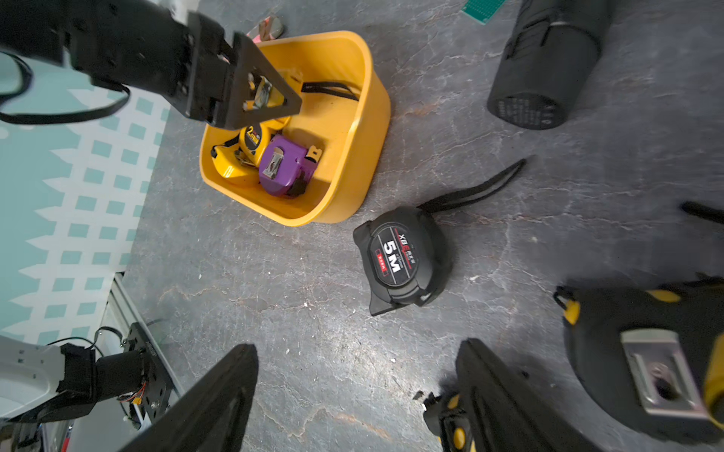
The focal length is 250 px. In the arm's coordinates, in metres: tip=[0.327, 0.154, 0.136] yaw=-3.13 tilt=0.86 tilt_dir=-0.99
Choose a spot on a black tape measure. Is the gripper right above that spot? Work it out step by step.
Black tape measure: pixel (401, 242)
Where the gripper would land: (444, 321)
Error right in the picture ~ -0.015 m
Error up in the picture ~ 0.054 m
Picture right, in the arm's axes = (cos(yaw), sin(yaw)) = (cos(-3.13), sin(-3.13)) = (-1.000, -0.012)
Picture up, in the arm's axes = (-sin(yaw), cos(yaw)) = (0.012, -1.000)
Move = error right * picture right + error up * picture up = -0.015 * (-1.000, -0.012) + 0.054 * (0.012, -1.000) = (0.016, -0.054) m
Target = tip + move = (0.327, 0.154) + (0.016, -0.054) = (0.343, 0.100) m
Distance to move = sqrt(0.016**2 + (-0.054)**2) = 0.056 m
Lined up (within 0.02 m)? 0.056 >= 0.02, so no
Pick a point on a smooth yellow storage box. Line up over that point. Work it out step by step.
Smooth yellow storage box: pixel (340, 124)
Where the gripper would land: (444, 321)
Error right in the picture ~ -0.103 m
Error up in the picture ~ 0.193 m
Picture right, in the arm's axes = (cos(yaw), sin(yaw)) = (cos(-3.13), sin(-3.13)) = (-1.000, -0.012)
Picture up, in the arm's axes = (-sin(yaw), cos(yaw)) = (0.012, -1.000)
Move = error right * picture right + error up * picture up = -0.103 * (-1.000, -0.012) + 0.193 * (0.012, -1.000) = (0.105, -0.192) m
Target = tip + move = (0.327, 0.154) + (0.105, -0.192) = (0.432, -0.038) m
Distance to move = sqrt(0.105**2 + (-0.192)**2) = 0.219 m
Lined up to begin with (within 0.02 m)? 0.219 >= 0.02, so no
